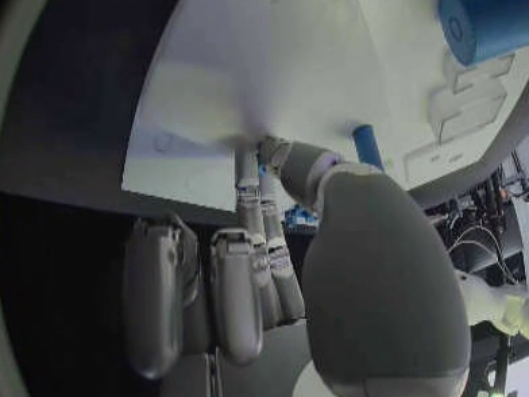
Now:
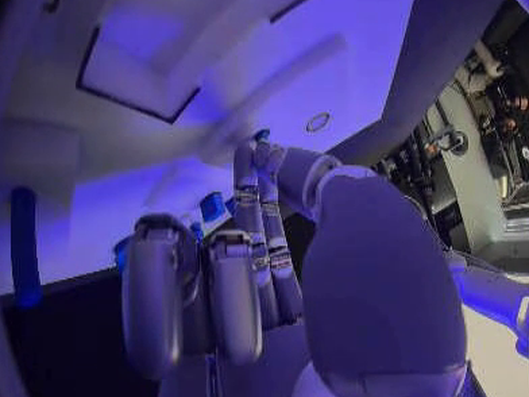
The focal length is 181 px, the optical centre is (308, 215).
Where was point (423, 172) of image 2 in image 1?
[497, 211]
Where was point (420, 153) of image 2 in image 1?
[496, 194]
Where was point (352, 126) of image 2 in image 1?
[463, 163]
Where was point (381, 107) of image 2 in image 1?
[481, 153]
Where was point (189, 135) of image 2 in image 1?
[414, 147]
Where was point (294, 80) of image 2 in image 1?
[460, 137]
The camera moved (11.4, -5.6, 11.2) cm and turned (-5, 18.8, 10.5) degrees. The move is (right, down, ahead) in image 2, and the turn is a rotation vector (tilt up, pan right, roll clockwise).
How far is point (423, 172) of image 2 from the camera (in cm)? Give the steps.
Same point in image 1: (497, 211)
Lens distortion: too large to triangulate
Depth by eye ≈ 53.8 cm
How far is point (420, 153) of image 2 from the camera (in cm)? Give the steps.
Same point in image 1: (496, 194)
Lens distortion: too large to triangulate
Depth by eye ≈ 53.5 cm
